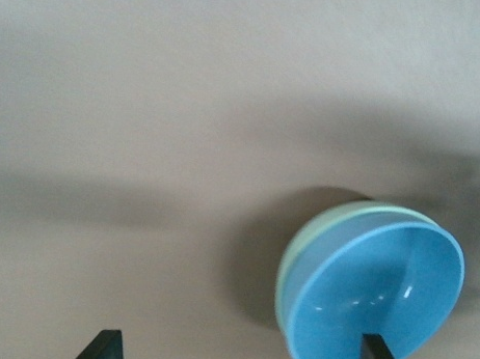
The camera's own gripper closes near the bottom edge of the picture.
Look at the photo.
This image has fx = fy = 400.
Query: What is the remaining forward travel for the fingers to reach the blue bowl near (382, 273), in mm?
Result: 158mm
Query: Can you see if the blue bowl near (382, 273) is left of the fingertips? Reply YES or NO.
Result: NO
